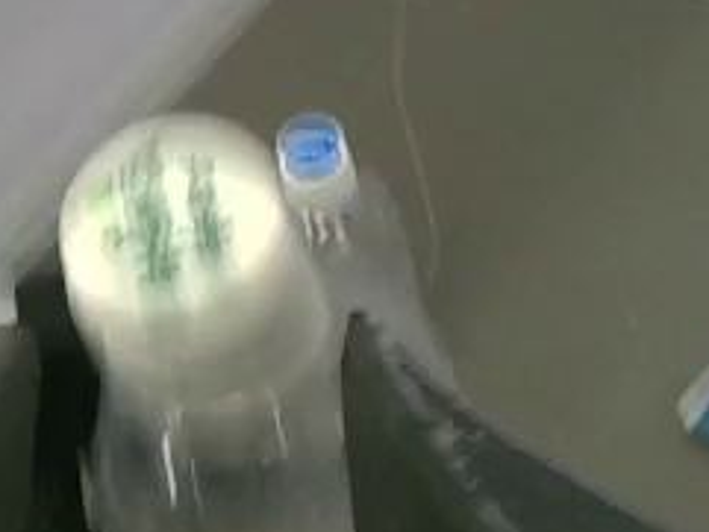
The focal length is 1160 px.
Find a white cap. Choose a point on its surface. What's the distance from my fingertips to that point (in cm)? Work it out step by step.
Where the fingertips would meet: at (188, 342), depth ~ 14.9 cm
White cap: at (195, 280), depth ~ 13.9 cm
Forward = object depth - fingertip depth = 13.9 - 14.9 = -1.0 cm
Right of the fingertips ~ 0.1 cm
Down from the fingertips ~ -0.9 cm
Straight-line distance = sqrt(forward**2 + right**2 + down**2) = sqrt((-1.0)**2 + 0.1**2 + (-0.9)**2) = 1.3 cm
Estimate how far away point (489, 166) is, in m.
0.714
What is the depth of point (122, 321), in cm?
13.9
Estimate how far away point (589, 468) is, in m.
0.591
